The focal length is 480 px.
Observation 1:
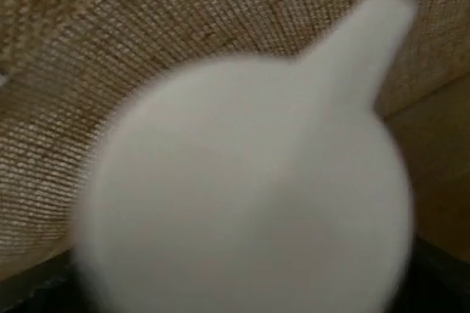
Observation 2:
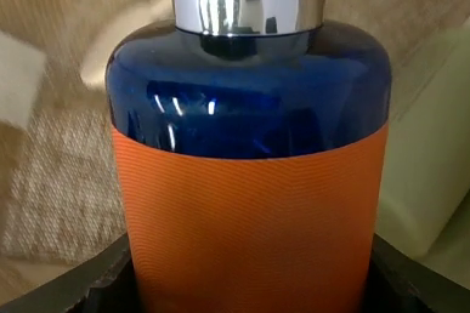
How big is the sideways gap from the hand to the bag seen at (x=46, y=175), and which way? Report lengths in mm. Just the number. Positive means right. -89
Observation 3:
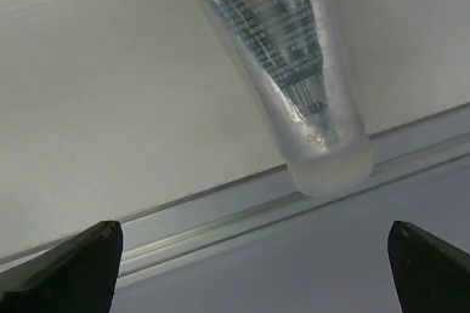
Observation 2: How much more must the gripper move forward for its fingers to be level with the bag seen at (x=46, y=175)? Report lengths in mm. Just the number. 48
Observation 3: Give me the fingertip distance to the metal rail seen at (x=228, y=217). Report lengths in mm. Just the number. 164
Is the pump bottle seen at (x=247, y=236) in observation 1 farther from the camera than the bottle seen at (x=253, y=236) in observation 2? yes
